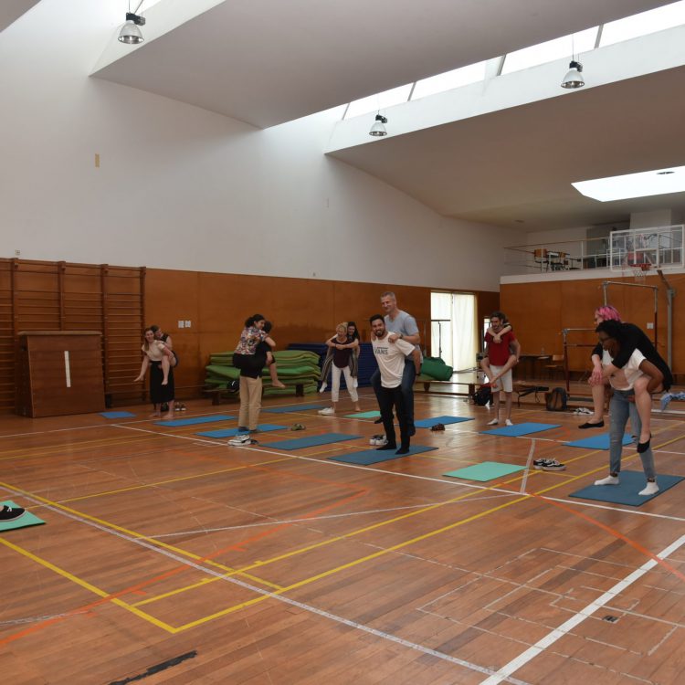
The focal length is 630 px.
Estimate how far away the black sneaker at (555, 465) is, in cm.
584.0
